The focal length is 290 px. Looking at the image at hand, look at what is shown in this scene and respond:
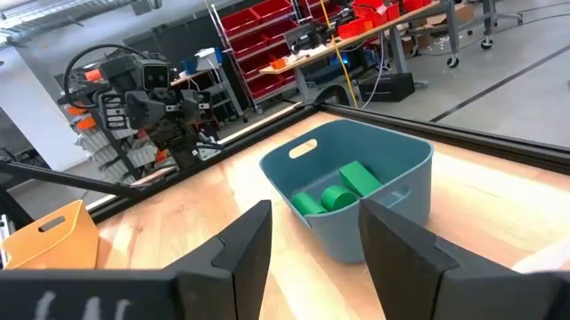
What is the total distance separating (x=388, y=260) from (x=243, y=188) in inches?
17.94

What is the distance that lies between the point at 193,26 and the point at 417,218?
4.539 meters

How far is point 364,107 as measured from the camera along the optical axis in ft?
9.986

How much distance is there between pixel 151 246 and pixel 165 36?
4359 millimetres

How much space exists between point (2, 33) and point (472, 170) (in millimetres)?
5976

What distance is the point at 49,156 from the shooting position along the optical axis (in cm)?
469.0

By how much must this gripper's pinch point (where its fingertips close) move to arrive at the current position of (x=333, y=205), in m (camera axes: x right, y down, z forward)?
(0.048, 0.036, 0.242)

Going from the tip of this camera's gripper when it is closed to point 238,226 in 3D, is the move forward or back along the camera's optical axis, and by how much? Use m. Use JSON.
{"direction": "back", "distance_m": 0.029}

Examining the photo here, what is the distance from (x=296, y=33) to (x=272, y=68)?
410 millimetres

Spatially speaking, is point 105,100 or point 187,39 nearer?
point 105,100

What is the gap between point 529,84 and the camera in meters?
2.203

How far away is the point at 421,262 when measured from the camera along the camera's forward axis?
65 mm

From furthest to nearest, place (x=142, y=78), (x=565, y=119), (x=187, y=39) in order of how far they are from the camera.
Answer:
(x=187, y=39) > (x=565, y=119) > (x=142, y=78)

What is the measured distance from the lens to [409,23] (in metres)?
4.060

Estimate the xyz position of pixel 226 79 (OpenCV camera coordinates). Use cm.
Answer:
(-83.2, -114.6, 403.4)

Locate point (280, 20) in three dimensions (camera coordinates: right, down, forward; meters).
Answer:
(-0.066, -1.882, 3.815)

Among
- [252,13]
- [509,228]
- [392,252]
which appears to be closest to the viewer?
[392,252]

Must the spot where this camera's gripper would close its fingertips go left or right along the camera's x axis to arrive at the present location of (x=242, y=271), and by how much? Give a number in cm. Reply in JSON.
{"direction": "left", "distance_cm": 2.0}

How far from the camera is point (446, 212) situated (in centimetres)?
29.6

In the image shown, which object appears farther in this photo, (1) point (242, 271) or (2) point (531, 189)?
(2) point (531, 189)

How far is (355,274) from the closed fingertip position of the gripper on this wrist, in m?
0.193

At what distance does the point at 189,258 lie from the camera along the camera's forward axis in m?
0.062

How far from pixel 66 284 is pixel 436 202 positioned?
341 mm

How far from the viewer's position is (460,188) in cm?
31.9

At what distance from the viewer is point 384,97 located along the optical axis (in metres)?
2.987

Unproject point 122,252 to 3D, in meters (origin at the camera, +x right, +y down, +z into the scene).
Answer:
(-0.278, 0.155, 0.485)

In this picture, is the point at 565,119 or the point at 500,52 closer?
the point at 565,119
